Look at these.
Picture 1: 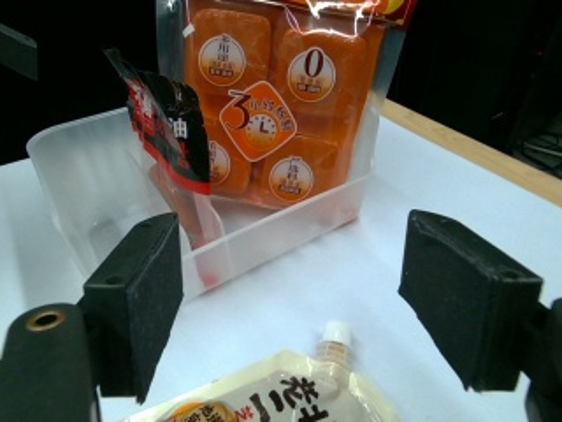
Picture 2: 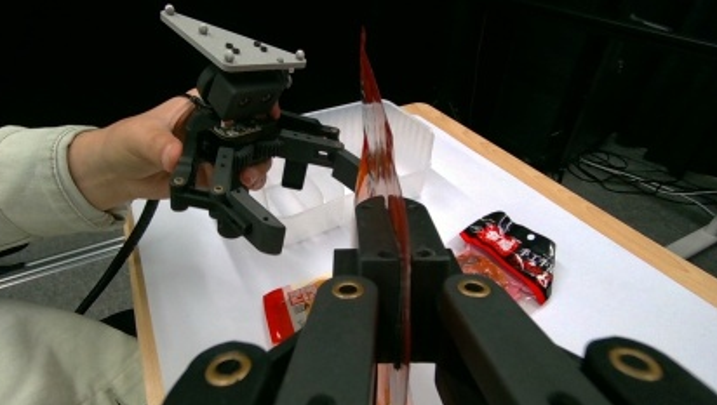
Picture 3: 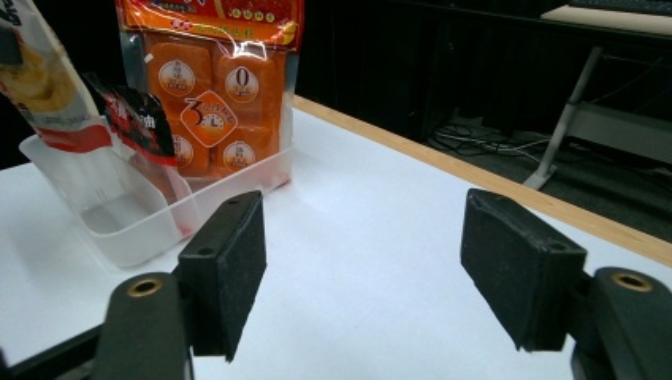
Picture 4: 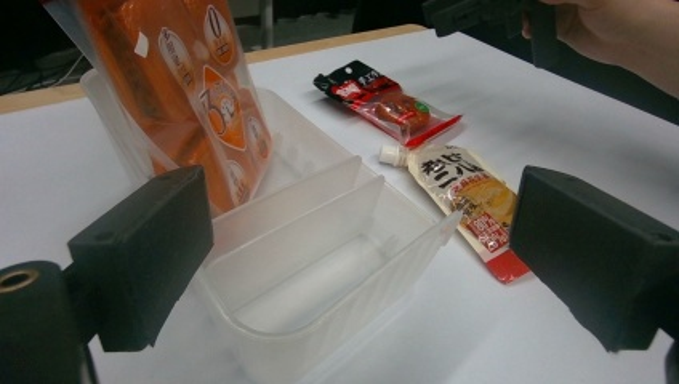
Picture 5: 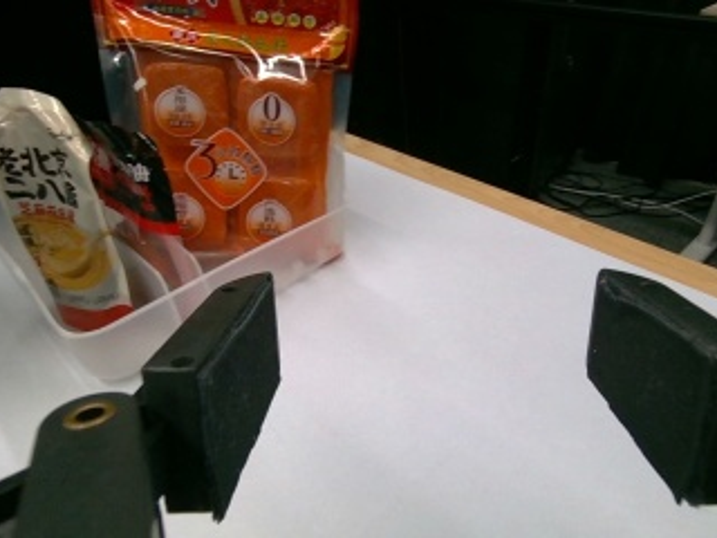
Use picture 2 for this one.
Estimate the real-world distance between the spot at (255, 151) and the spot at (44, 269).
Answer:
roughly 1414 millimetres
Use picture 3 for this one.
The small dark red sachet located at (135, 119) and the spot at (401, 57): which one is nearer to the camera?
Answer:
the small dark red sachet located at (135, 119)
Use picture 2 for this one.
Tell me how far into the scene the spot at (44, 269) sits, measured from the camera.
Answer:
roughly 1252 millimetres
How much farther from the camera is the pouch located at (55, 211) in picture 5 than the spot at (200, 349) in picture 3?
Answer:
215 millimetres
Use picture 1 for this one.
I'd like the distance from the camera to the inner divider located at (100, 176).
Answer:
roughly 311 millimetres
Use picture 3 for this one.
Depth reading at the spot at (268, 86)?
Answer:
roughly 375 millimetres
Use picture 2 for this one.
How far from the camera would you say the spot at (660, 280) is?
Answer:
roughly 414 millimetres
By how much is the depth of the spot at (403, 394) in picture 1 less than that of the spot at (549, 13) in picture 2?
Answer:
954 millimetres
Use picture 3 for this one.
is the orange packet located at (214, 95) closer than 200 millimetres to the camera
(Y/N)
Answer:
N
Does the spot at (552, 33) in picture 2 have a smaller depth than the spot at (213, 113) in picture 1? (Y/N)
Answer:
N
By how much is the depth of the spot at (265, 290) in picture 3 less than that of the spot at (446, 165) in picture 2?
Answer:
292 millimetres
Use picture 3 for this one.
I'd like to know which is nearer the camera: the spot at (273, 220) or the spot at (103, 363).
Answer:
the spot at (103, 363)
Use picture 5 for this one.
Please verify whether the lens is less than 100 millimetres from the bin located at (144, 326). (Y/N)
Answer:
N
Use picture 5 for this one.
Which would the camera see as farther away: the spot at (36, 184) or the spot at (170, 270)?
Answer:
the spot at (170, 270)
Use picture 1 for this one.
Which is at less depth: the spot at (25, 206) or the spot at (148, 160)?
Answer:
the spot at (148, 160)
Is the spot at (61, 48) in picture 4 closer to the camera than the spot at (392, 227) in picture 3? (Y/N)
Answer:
N
